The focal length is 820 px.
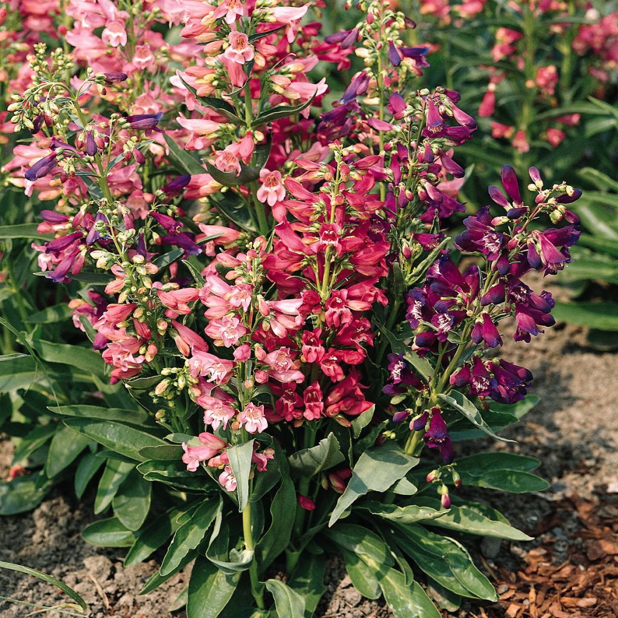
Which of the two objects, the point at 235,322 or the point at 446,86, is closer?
the point at 235,322

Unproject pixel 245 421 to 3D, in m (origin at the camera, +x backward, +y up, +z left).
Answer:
(-2.38, -0.33, 0.18)

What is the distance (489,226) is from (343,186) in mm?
444

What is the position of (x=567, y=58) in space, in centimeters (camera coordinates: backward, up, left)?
(-495, 151, -156)

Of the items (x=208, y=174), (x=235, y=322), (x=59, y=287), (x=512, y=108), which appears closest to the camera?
(x=235, y=322)

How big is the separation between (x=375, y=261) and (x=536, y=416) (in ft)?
6.38

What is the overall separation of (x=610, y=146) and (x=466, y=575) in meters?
3.38

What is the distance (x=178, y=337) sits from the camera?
2.56 meters

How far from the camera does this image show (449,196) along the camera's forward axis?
2863mm

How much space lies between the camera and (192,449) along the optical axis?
2521mm

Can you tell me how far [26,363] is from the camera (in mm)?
3158

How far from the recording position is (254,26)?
2.54 meters

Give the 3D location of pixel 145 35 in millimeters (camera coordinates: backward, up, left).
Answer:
(-3162, 1055, 629)

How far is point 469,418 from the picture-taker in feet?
7.84

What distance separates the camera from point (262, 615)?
9.30ft

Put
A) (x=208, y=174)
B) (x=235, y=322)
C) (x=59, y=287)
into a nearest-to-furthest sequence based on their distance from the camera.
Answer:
(x=235, y=322) → (x=208, y=174) → (x=59, y=287)

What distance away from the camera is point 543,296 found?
7.93 ft

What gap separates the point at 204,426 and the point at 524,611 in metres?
1.37

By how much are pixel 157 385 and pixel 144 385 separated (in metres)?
0.09

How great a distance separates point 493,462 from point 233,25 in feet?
6.14

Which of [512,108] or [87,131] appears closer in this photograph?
[87,131]

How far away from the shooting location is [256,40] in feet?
8.44

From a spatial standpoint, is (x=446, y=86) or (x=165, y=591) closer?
(x=165, y=591)
